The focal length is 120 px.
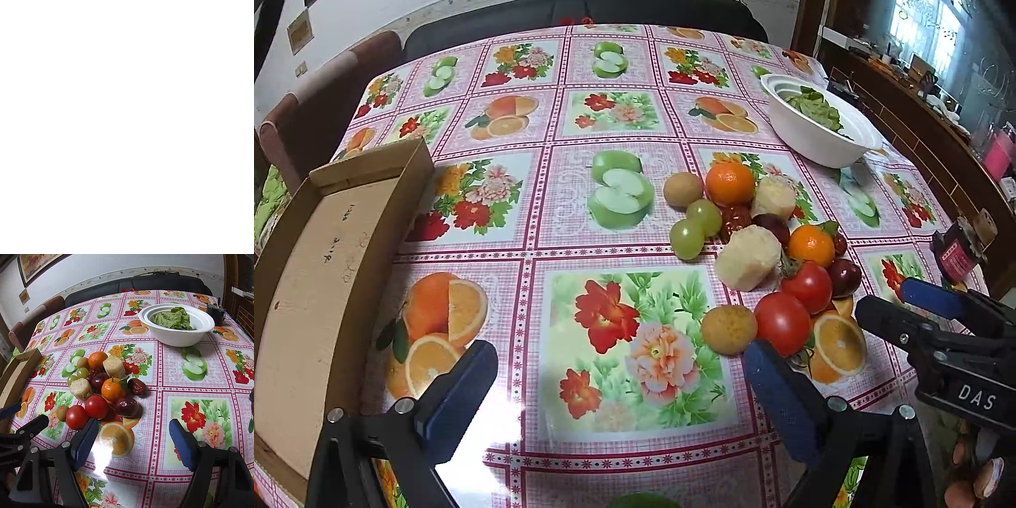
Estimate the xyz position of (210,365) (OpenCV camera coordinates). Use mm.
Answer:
(148, -30, 176)

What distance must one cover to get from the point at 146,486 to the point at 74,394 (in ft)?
0.505

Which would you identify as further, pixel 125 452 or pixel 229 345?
pixel 229 345

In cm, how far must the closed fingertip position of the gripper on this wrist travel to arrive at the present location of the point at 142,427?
2.4

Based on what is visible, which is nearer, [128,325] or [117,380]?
[117,380]

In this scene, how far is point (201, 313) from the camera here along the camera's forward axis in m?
0.195

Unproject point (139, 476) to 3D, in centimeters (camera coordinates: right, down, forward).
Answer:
(1.3, 10.7, 10.4)

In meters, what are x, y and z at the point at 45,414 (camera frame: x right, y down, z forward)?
(-0.156, 0.060, 0.185)

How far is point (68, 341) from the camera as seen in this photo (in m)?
0.328

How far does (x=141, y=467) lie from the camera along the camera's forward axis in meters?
0.110

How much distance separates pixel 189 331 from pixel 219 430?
0.495 feet

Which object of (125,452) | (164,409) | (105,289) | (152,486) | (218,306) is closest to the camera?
(152,486)

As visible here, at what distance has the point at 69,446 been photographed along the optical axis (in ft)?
0.216

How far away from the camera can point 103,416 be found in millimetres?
148

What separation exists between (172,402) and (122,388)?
7.2 centimetres

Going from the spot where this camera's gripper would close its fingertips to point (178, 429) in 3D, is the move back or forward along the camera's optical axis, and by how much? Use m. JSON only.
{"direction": "back", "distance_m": 0.039}

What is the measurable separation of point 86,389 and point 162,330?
0.491 feet

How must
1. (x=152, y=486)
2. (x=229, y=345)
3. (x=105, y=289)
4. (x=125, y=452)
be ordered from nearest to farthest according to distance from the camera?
1. (x=152, y=486)
2. (x=125, y=452)
3. (x=229, y=345)
4. (x=105, y=289)

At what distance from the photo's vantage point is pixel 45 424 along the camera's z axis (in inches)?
4.98

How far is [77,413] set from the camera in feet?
0.468

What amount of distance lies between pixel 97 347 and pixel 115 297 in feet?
0.890

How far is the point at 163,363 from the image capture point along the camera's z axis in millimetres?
200

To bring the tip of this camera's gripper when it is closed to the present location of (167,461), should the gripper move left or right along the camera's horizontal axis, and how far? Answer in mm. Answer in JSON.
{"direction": "right", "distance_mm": 38}

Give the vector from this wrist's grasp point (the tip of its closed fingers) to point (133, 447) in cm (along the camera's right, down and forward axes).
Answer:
(-0.1, 3.5, 0.2)

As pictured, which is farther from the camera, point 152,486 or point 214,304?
point 214,304

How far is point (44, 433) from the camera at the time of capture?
0.525ft

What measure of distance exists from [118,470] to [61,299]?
2.112m
